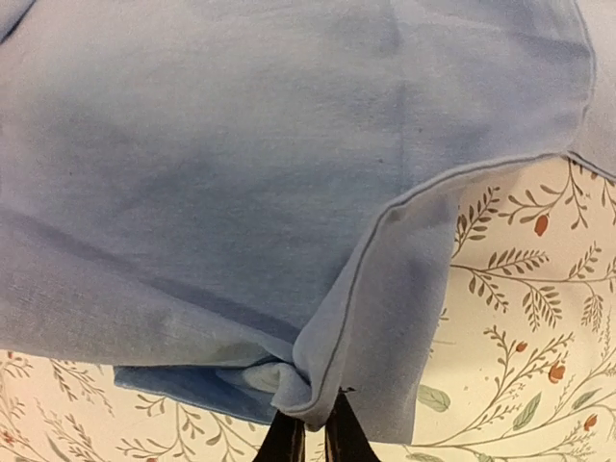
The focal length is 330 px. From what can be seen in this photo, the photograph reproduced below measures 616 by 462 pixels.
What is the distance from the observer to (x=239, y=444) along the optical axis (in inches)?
5.47

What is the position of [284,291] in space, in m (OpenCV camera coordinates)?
(-0.011, 0.026, 0.138)

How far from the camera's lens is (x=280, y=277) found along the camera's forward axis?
13.9 cm

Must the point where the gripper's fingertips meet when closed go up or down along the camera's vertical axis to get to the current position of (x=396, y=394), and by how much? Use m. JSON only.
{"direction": "down", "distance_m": 0.021}

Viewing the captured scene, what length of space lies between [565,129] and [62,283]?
0.28 metres

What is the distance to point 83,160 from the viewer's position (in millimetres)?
148

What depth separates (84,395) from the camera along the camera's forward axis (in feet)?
0.48

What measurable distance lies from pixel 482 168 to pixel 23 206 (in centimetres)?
25.6

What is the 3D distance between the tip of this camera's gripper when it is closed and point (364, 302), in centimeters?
4.8

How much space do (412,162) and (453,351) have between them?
0.289ft

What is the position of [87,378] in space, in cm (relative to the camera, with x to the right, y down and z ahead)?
(-13.0, 8.8, 14.8)

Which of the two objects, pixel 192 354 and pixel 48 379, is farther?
pixel 48 379

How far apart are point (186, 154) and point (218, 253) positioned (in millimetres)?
49

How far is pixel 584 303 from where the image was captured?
0.420 ft

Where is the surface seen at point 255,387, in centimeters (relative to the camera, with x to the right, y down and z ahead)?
(-2.3, 6.8, 12.9)

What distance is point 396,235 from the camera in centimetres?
13.4

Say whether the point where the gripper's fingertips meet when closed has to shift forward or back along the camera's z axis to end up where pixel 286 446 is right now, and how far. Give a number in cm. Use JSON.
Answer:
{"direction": "back", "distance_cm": 3.2}

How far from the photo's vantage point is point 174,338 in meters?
0.13

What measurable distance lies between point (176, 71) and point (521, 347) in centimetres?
22.2

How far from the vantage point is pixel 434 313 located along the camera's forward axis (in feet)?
0.44

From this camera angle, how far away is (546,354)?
0.423ft

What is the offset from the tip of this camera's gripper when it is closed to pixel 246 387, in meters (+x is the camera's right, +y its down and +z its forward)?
(-0.029, 0.017, 0.037)

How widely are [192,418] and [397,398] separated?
102 millimetres
